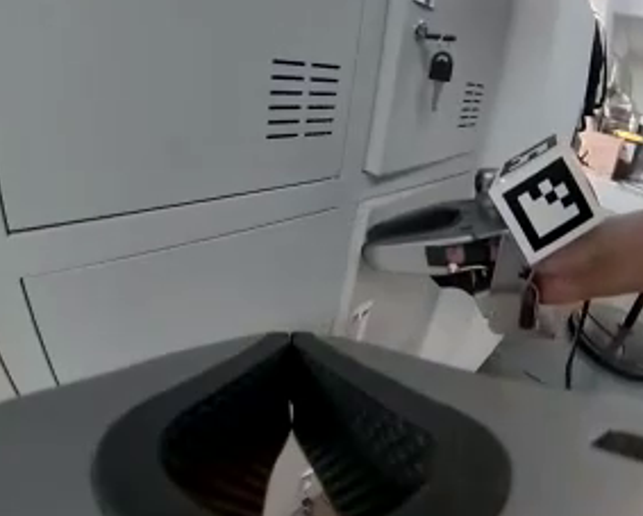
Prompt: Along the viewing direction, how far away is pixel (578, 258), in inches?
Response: Approximately 9.4 in.

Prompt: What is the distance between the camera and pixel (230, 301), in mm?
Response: Approximately 297 mm.

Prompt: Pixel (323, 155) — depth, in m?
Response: Approximately 0.285 m.

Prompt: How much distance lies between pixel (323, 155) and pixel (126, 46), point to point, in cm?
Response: Approximately 18.1 cm.

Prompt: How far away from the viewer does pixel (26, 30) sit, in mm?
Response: Approximately 106 mm.

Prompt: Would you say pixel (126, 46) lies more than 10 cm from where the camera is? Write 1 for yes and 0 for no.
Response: 1

